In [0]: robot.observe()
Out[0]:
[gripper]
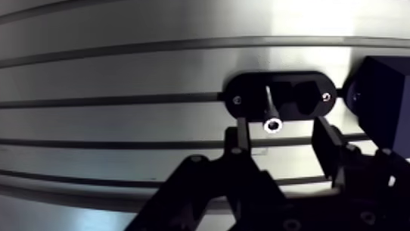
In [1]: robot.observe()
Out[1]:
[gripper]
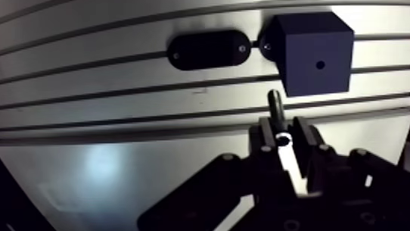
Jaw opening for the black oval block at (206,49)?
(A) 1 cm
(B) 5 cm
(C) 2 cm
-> (B)
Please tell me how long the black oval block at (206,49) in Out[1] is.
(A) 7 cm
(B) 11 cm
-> (B)
